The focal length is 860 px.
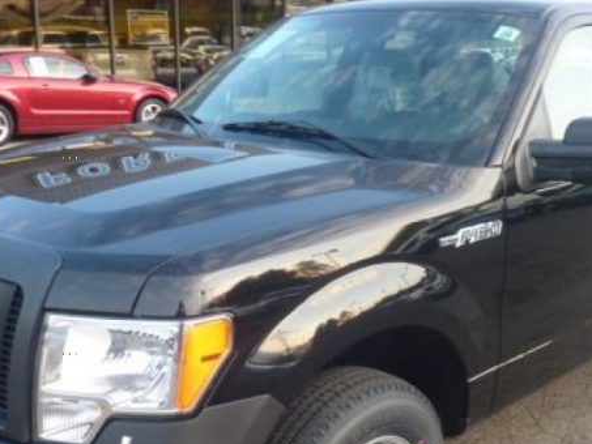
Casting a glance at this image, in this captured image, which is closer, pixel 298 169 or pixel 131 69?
pixel 298 169

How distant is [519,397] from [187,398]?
5.41 feet

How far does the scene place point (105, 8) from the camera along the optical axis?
62.7 ft

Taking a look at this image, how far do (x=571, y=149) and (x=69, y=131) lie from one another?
1360cm

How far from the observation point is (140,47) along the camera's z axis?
791 inches

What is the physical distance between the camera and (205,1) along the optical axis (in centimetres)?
2144

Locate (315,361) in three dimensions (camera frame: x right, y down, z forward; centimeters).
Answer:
(5, 38, 234)

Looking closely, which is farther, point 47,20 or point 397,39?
point 47,20

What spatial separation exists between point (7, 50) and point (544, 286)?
13.2 m

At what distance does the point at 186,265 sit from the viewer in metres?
2.12

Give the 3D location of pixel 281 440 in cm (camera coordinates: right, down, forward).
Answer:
(-4, 59, 229)

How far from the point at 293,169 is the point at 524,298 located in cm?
96

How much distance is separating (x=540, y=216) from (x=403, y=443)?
1.00 m

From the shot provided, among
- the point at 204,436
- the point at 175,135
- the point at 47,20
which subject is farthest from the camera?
the point at 47,20

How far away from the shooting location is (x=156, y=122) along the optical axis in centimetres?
380

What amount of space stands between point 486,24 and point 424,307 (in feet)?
4.46

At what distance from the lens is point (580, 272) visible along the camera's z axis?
333 cm

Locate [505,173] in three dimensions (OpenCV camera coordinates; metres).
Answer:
(0.72, -0.17, 2.95)

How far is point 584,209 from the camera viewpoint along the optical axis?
10.8 feet

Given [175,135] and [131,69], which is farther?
[131,69]

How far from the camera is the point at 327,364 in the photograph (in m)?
2.46

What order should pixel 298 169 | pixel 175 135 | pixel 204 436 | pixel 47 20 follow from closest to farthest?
pixel 204 436, pixel 298 169, pixel 175 135, pixel 47 20

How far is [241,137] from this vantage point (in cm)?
338
